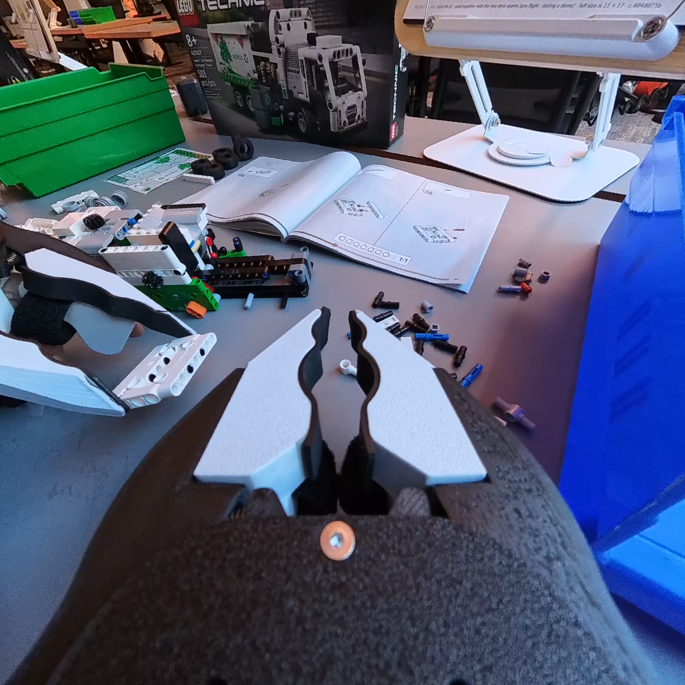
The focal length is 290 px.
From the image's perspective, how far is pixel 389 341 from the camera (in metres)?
0.109

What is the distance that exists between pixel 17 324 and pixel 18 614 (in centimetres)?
15.0

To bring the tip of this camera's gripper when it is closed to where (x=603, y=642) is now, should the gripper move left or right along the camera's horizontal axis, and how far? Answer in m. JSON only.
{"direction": "right", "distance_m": 0.039}

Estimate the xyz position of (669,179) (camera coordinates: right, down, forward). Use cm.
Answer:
(16.6, -8.3, 14.6)

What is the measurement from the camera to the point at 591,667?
0.122 ft

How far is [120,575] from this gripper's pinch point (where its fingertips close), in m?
0.123

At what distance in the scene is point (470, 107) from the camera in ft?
3.576

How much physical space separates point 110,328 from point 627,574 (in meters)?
0.282

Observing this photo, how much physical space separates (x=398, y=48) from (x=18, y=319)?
1.611 ft

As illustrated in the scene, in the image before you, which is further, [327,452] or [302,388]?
[327,452]

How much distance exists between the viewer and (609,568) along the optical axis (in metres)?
0.095

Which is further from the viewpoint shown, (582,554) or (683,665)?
(683,665)

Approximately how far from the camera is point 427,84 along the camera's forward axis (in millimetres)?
1482

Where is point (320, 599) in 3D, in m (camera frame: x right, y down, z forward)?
(-0.003, 0.038, 0.043)

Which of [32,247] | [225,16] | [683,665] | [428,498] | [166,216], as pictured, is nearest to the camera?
[428,498]

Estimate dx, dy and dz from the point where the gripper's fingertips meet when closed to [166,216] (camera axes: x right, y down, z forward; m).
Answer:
(-0.148, -0.091, 0.090)

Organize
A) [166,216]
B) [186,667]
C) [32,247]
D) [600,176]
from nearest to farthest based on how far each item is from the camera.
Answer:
[186,667] → [32,247] → [166,216] → [600,176]

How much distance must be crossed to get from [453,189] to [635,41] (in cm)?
16.2

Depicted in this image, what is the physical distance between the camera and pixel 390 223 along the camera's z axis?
30.6 cm

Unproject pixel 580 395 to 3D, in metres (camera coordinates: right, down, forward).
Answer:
(0.138, 0.031, 0.167)

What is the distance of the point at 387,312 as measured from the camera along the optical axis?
0.229 m

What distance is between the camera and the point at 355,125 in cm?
44.0

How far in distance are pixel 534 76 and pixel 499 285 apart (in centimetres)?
118.1

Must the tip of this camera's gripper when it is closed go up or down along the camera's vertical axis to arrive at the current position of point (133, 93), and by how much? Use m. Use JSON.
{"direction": "up", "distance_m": 0.382}

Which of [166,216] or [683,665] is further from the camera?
[166,216]

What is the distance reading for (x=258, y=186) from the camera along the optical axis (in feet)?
1.288

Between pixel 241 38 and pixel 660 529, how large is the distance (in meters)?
0.653
